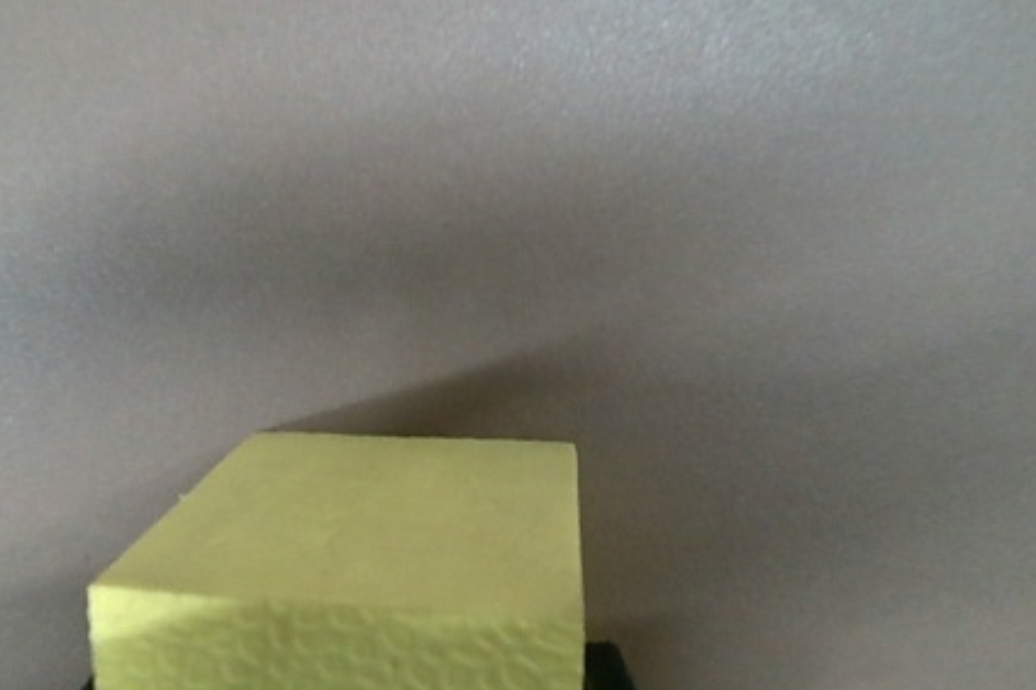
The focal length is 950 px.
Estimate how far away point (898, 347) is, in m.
0.157
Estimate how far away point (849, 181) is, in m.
0.152
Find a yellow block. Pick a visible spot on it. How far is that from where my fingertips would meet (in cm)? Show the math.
Where the fingertips would meet: pixel (365, 679), depth ≈ 16.4 cm
Yellow block: pixel (337, 649), depth ≈ 10.8 cm
Ahead = object depth − fingertip depth = 10.8 − 16.4 = -5.6 cm
Right of the fingertips ≈ 0.0 cm
Down from the fingertips ≈ -2.4 cm
Total distance = √(ahead² + right² + down²) = √((-5.6)² + 0.0² + (-2.4)²) = 6.1 cm
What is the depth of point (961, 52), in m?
0.146
